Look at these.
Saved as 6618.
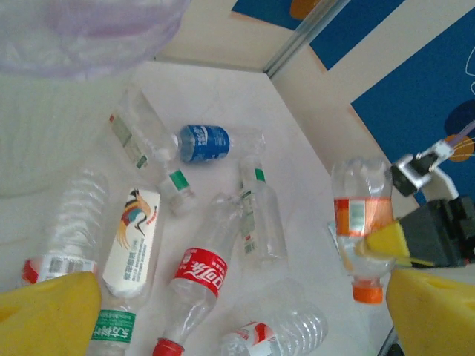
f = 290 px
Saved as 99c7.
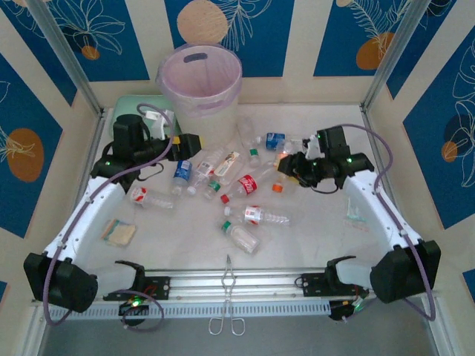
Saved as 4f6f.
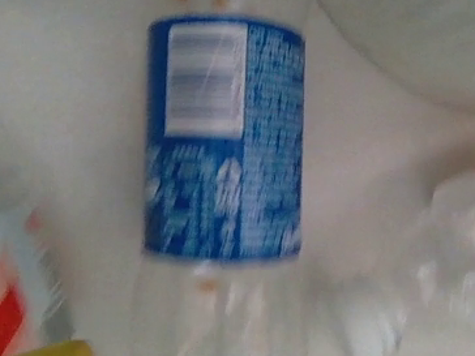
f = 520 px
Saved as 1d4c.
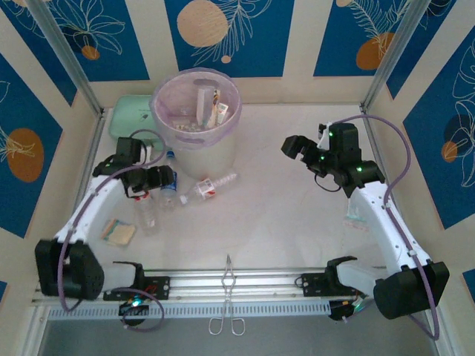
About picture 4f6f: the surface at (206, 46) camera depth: 15.9 cm
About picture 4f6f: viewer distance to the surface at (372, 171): 23.0 cm
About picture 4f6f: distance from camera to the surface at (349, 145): 22.8 cm
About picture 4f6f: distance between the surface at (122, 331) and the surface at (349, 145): 12.4 cm
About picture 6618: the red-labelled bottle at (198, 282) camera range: 34.7 cm
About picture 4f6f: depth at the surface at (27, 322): 15.3 cm
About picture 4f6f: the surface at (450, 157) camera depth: 23.7 cm
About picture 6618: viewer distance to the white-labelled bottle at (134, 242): 32.5 cm
